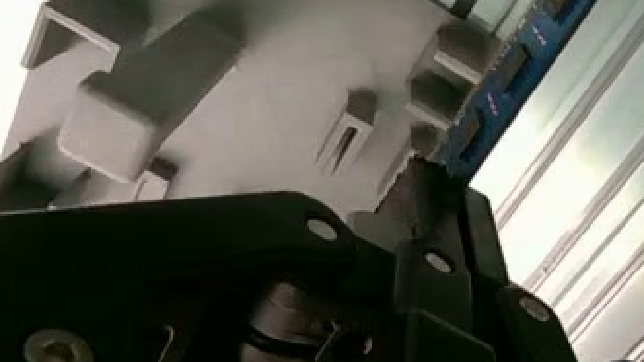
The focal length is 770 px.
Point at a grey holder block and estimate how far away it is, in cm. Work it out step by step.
Location: (125, 111)
Opposite edges: (117, 66), (181, 120)
Apparent size = √((181 - 117)² + (120 - 66)²) = 84 px
True size ≈ 2.9 cm
Depth = focal length × true size / apparent size = 770 × 2.9 / 84 = 26.6 cm
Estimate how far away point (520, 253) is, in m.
0.431
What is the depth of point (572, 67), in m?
0.379
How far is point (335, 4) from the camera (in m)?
0.364
